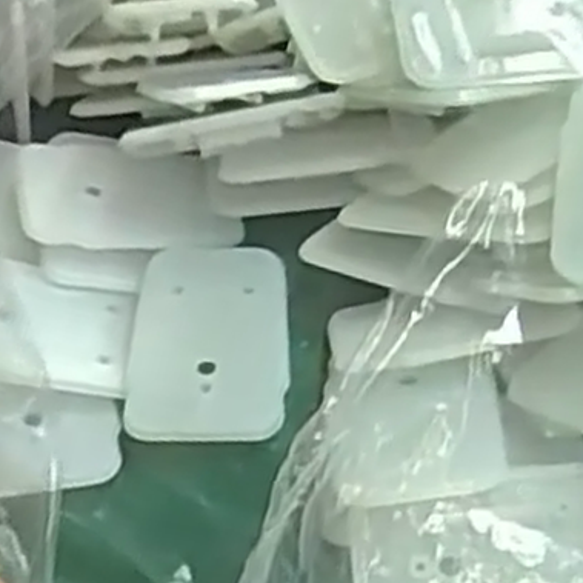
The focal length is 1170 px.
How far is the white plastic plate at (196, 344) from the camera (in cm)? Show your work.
Edges: (206, 248), (206, 442)
Actual size ≈ 5.6 cm
Size in the image = 442 − 248 = 194 px
Depth = focal length × actual size / size in the image = 1170 × 5.6 / 194 = 33.8 cm
